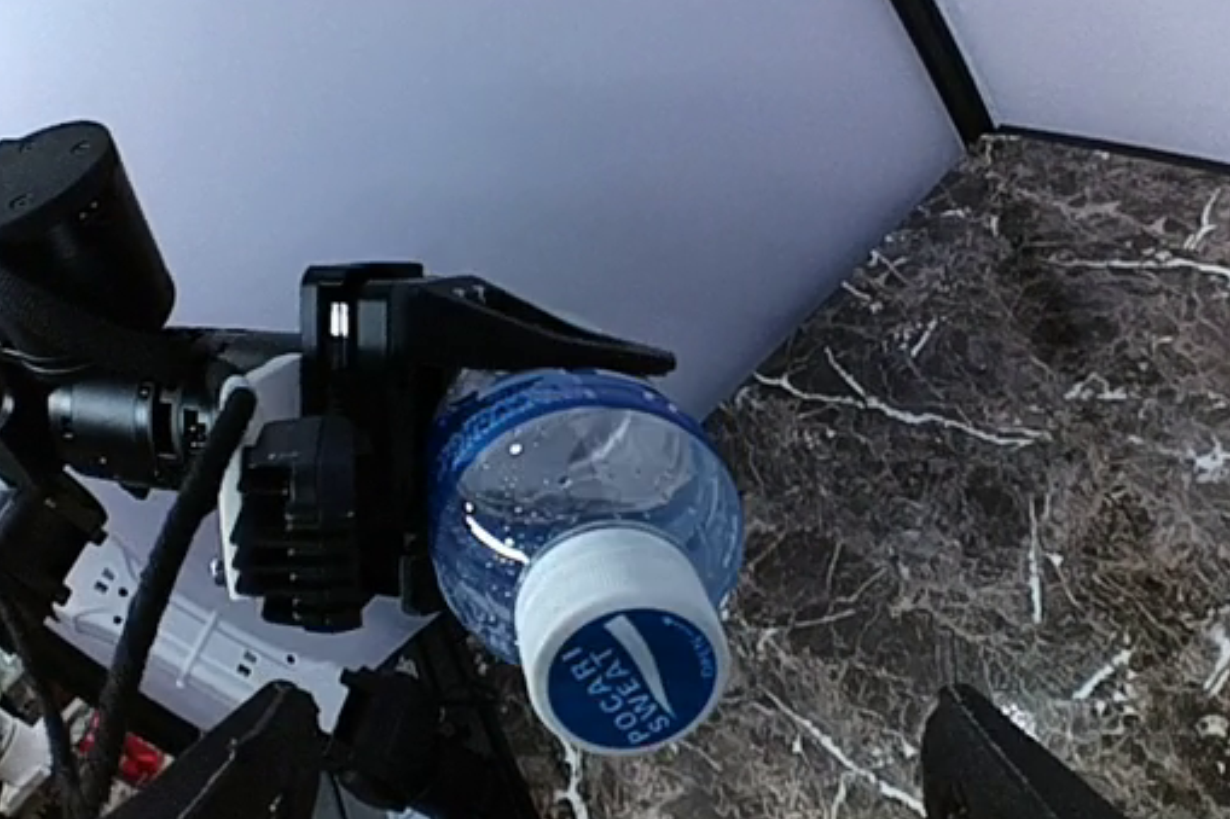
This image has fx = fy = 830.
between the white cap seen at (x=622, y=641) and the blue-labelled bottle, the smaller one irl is the white cap.
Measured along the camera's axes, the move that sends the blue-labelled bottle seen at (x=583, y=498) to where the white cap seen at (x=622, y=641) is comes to 7 millimeters right, 11 millimeters down and 42 millimeters back.
